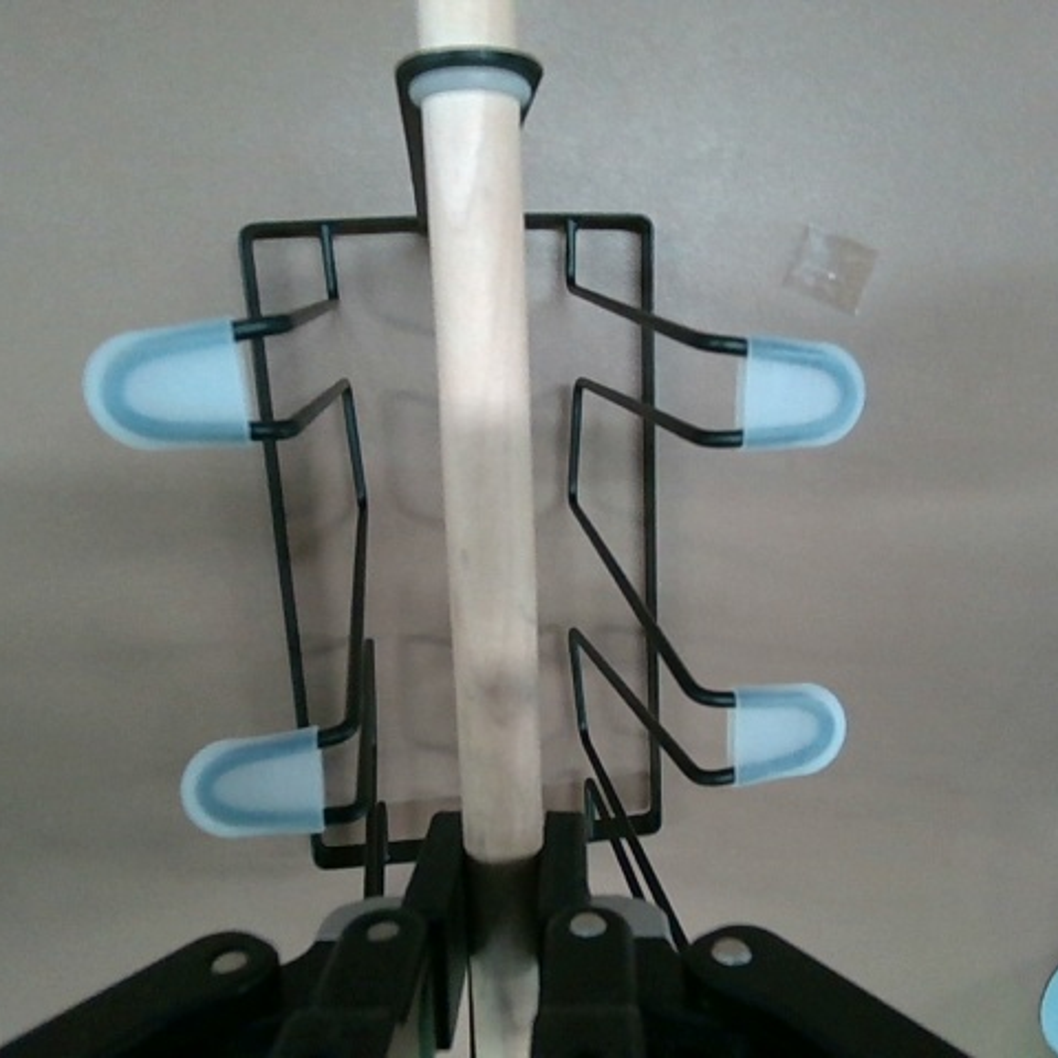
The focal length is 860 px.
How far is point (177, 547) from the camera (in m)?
0.295
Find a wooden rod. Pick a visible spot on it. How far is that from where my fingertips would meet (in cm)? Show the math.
Where the fingertips would meet: pixel (508, 861), depth ≈ 16.4 cm
Wooden rod: pixel (470, 126), depth ≈ 11.3 cm
Forward = object depth - fingertip depth = 11.3 - 16.4 = -5.1 cm
Right of the fingertips ≈ -0.2 cm
Down from the fingertips ≈ -11.7 cm
Distance = sqrt(forward^2 + right^2 + down^2) = sqrt((-5.1)^2 + (-0.2)^2 + (-11.7)^2) = 12.8 cm
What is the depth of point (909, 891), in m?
0.374
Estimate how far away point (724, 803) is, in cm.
35.0
